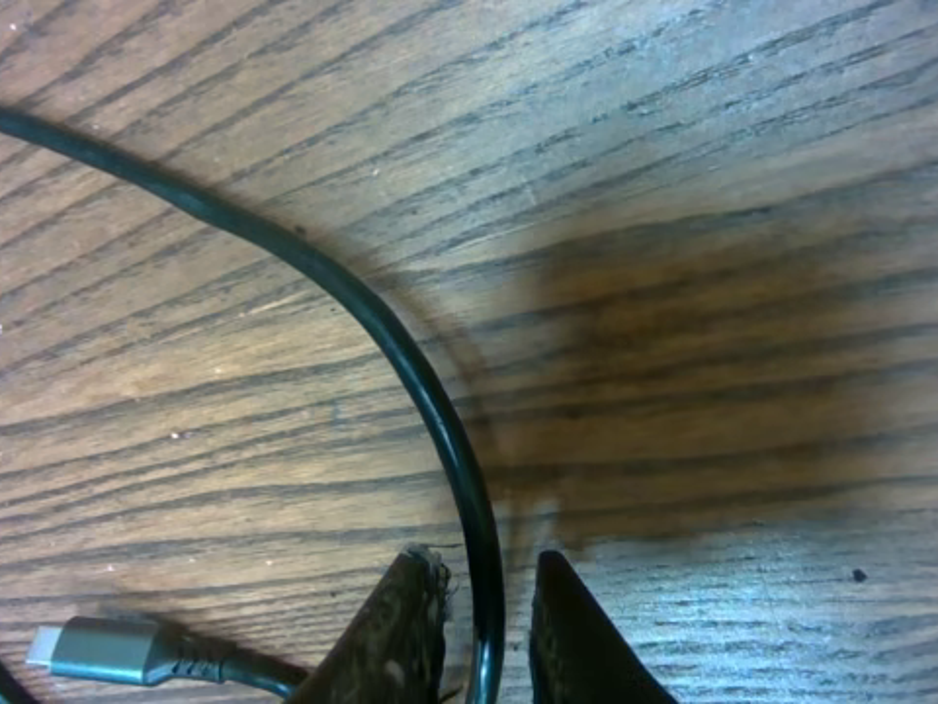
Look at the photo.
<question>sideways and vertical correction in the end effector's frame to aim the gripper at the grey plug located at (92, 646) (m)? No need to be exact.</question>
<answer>To center the grey plug located at (92, 646) on the tool axis, the gripper moves 0.09m to the left and 0.04m down.</answer>
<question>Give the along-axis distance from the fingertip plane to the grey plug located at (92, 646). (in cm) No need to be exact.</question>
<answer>For the fingertips to be even with the grey plug located at (92, 646), the arm must advance 2cm.</answer>
